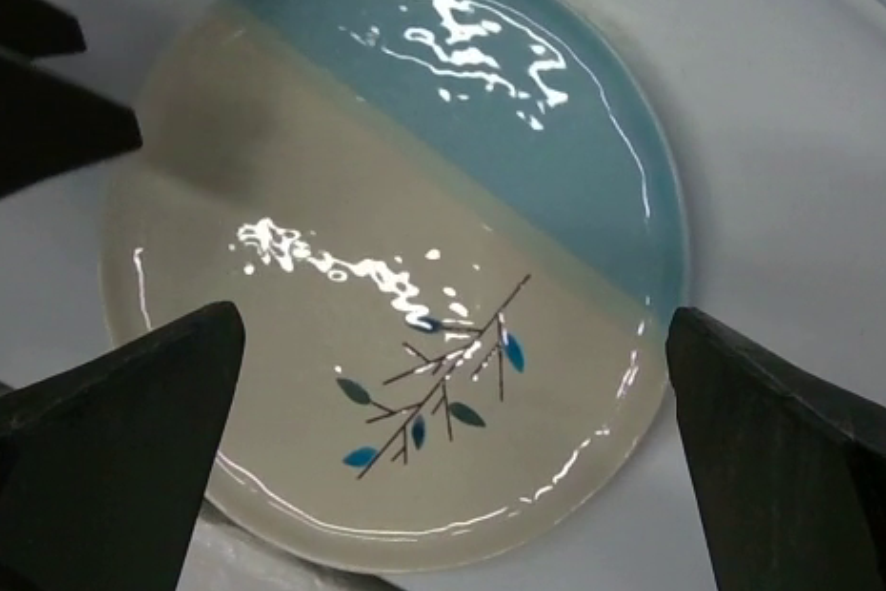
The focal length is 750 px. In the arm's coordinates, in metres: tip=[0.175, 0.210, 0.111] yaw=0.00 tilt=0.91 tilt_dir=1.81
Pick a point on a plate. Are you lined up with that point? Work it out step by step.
Plate: at (401, 159)
Where the gripper would land, going straight down: (552, 289)
Offset right in the picture ≈ -0.051 m
Offset up in the picture ≈ 0.043 m
Picture right, in the arm's axes = (cos(yaw), sin(yaw)) = (cos(0.00), sin(0.00)) = (1.000, 0.000)
Picture up, in the arm's axes = (-sin(yaw), cos(yaw)) = (0.000, 1.000)
Move = offset right × picture right + offset up × picture up = -0.051 × (1.000, 0.000) + 0.043 × (0.000, 1.000) = (-0.051, 0.043) m
Target = tip + move = (0.175, 0.210) + (-0.051, 0.043) = (0.124, 0.253) m
Length of the move = √((-0.051)² + 0.043²) = 0.067 m
Lined up (within 0.02 m)? 0.067 ≥ 0.02, so no
